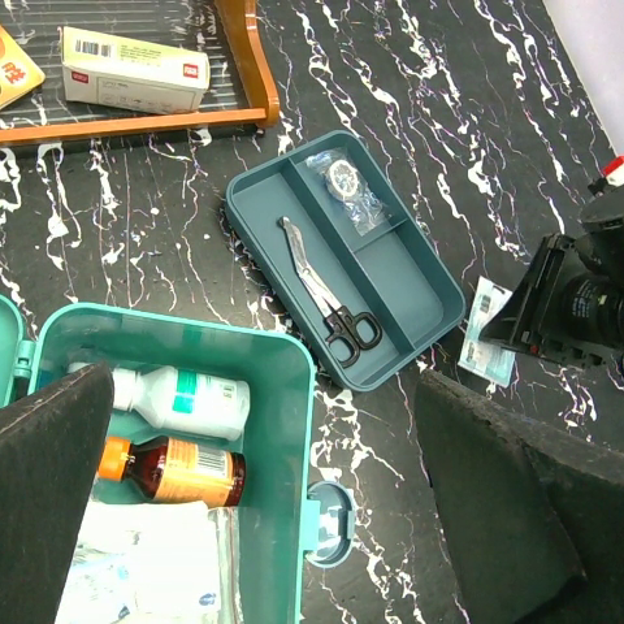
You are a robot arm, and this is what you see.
Would the white box make it through a 8 centimeters-wide passage? (Y/N)
Answer: Y.
What's the actual width across the orange label seen at (199, 471)? Give it in cm. No need to be exact. Leave out the unit.
Answer: 5
Give me the longest visible dimension of the white box. Give it in cm. No need to be exact. Leave out the unit.
Answer: 11
